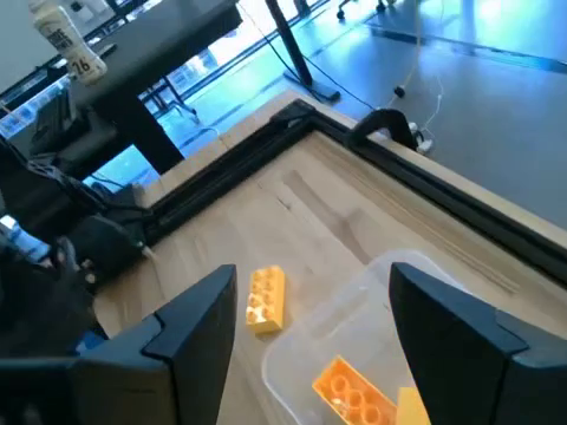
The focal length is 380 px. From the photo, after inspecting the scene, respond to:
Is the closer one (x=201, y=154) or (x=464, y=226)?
(x=464, y=226)

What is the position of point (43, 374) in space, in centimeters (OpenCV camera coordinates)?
(-2.2, 1.5, 3.5)

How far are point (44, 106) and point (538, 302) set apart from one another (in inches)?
49.73

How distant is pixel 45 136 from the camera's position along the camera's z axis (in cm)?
87.0

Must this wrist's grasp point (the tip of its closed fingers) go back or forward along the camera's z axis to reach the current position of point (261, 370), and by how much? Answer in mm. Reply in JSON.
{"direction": "forward", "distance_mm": 240}

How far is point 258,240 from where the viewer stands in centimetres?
47.5

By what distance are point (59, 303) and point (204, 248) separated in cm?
23.3

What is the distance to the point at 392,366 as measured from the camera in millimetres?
303

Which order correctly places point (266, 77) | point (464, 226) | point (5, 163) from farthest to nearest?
point (266, 77) → point (5, 163) → point (464, 226)

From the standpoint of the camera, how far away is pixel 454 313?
74mm

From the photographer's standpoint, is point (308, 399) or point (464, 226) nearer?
point (308, 399)

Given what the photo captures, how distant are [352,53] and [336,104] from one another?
0.652 metres

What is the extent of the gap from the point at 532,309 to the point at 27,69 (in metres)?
2.600

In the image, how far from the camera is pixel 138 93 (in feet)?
2.717

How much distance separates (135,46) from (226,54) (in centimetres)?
268.4

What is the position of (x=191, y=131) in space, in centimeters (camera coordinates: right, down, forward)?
(-67.2, -59.3, 279.9)

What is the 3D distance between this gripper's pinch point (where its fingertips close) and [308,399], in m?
0.244

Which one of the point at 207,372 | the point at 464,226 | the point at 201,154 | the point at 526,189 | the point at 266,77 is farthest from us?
the point at 266,77

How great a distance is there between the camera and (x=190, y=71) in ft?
10.925

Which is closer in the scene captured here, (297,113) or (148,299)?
(148,299)

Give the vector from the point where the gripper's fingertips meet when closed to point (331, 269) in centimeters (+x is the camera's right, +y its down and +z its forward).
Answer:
(4.0, 4.0, 28.5)

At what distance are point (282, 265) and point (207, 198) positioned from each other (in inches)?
7.94

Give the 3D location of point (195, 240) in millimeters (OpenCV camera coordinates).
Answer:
(-122, 38, 530)

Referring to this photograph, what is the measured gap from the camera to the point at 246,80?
3046 millimetres

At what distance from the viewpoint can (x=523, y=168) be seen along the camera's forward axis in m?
1.475

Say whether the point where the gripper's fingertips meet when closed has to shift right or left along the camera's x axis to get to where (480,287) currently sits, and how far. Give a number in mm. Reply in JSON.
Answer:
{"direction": "right", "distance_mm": 153}

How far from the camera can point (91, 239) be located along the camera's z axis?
1.664 feet
